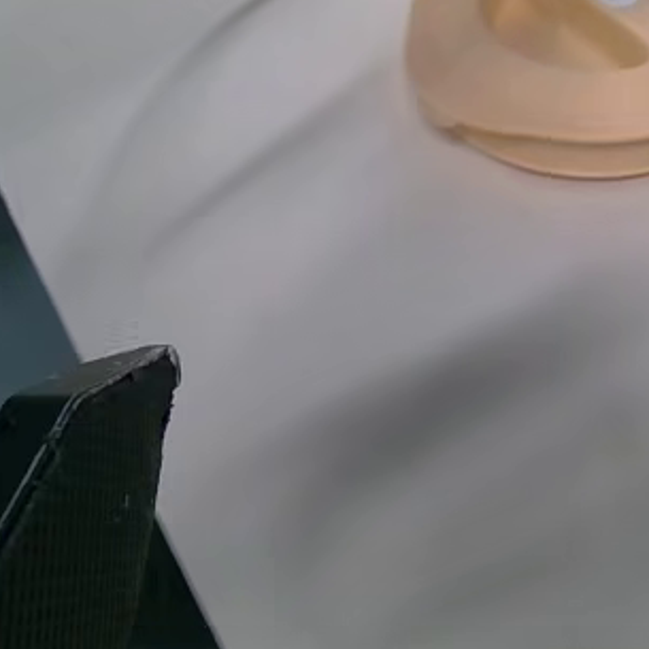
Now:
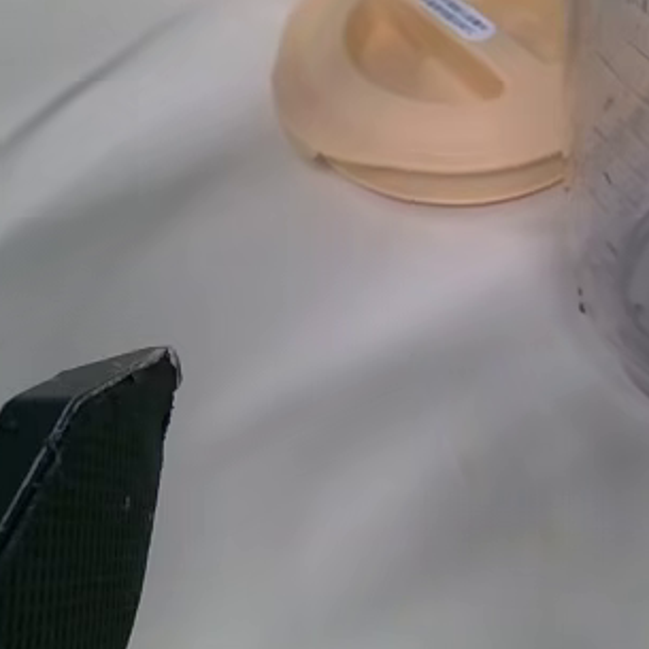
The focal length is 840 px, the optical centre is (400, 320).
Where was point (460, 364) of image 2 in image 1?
[615, 339]
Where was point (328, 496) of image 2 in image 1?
[480, 472]
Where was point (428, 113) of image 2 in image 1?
[570, 81]
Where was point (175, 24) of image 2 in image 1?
[296, 0]
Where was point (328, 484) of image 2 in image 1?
[480, 459]
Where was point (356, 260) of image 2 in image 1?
[497, 231]
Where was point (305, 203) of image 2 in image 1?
[440, 174]
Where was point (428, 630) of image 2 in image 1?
[596, 615]
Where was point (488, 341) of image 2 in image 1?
[643, 315]
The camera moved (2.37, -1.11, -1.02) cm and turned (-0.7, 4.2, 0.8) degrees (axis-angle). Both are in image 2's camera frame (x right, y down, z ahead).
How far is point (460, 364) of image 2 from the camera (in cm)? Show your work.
Match in image 1: (615, 339)
Lens distortion: small
Without the rotation = (615, 339) rotated by (0.7, -4.2, -0.8) degrees = (551, 326)
Disparity in x = 551 - 460 = 91 px
Pixels from centre = 551 - 400 = 151 px
Depth = (focal length * move right - pixels from centre * move ahead) / disparity = (840 * 2.37 - 151 * (-1.02)) / 91 = (1990.8 - (-154.02)) / 91 = 2144.82 / 91 = 23.6 cm
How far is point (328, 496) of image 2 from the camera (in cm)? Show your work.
Match in image 1: (480, 472)
Lens distortion: small
Without the rotation = (480, 472) rotated by (0.7, -4.2, -0.8) degrees = (420, 460)
Disparity in x = 420 - 328 = 92 px
Pixels from centre = 420 - 400 = 20 px
Depth = (focal length * move right - pixels from centre * move ahead) / disparity = (840 * 2.37 - 20 * (-1.02)) / 92 = (1990.8 - (-20.4)) / 92 = 2011.2 / 92 = 21.9 cm
